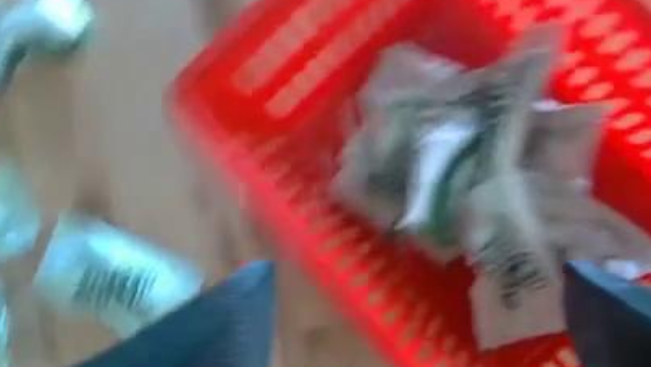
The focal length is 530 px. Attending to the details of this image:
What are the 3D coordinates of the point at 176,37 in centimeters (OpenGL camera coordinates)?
(-5.9, 5.9, -21.8)

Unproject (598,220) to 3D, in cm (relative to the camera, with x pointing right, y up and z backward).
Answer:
(9.0, -1.2, -16.3)

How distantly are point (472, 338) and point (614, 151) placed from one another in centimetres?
8.3

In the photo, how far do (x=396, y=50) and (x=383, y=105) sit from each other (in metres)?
0.024

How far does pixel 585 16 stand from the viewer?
14.6 cm

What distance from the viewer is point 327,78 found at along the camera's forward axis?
19.5 cm

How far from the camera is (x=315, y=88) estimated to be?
0.642 ft

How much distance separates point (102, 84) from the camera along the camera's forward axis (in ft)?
0.734

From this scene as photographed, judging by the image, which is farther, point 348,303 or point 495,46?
point 495,46

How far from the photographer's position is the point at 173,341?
2.85 inches

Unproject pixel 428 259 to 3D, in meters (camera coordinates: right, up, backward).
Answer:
(0.038, -0.028, -0.187)

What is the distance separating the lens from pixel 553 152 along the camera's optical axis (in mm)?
169

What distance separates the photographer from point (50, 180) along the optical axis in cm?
22.5

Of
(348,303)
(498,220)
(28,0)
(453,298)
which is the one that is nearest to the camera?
(348,303)

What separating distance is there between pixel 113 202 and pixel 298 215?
0.101 metres

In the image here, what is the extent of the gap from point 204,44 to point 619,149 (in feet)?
0.534

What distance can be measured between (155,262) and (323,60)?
10.1 centimetres

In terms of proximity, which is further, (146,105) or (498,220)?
(146,105)

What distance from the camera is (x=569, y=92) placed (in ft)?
0.581

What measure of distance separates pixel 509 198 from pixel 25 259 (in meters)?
0.193

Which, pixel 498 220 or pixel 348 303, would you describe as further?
pixel 498 220

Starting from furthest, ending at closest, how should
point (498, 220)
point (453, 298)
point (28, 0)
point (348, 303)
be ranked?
point (28, 0)
point (453, 298)
point (498, 220)
point (348, 303)

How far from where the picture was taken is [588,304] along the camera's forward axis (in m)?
0.090
